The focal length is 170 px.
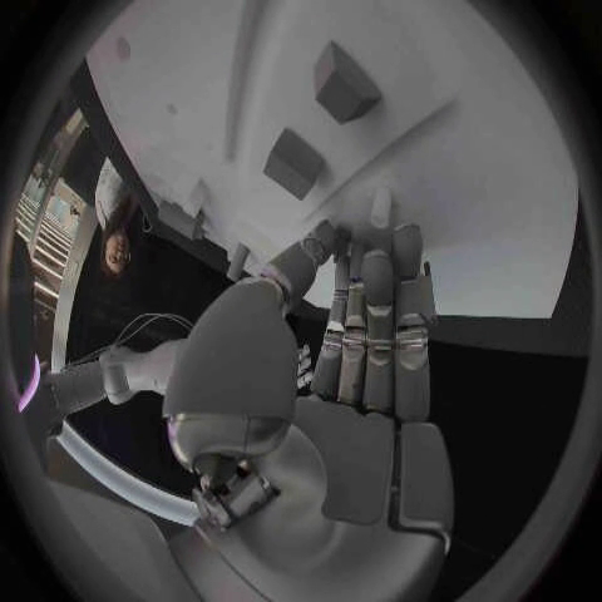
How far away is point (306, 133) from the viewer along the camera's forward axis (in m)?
0.060

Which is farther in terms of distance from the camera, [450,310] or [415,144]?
[450,310]

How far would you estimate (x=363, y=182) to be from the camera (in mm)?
78

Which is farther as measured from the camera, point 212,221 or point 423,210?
point 212,221

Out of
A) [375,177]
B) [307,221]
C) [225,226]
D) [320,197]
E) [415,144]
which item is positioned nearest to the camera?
[415,144]

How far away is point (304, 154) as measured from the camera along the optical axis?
0.063 metres

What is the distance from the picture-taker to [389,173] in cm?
6.7

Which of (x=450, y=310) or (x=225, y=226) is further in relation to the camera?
(x=225, y=226)

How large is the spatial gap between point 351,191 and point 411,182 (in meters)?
0.033

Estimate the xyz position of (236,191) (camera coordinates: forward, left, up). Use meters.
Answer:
(0.124, 0.056, 0.072)

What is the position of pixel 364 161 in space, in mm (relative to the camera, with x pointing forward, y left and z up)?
(61, -25, 47)

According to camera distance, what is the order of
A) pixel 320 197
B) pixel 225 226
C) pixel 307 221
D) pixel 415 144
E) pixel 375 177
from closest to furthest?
pixel 415 144, pixel 375 177, pixel 320 197, pixel 307 221, pixel 225 226

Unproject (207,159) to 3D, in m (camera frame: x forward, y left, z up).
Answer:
(0.097, 0.070, 0.081)

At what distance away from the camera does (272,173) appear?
0.211 ft

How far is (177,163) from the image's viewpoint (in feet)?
0.338

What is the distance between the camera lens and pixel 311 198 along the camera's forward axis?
9.8 centimetres

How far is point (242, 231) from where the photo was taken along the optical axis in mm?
192

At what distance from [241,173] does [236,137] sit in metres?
0.027

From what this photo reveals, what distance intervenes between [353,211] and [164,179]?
0.187 meters

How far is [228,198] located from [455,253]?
0.594ft

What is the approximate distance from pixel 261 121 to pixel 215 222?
0.170m

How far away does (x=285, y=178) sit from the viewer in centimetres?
6.4

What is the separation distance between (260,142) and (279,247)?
0.114 meters
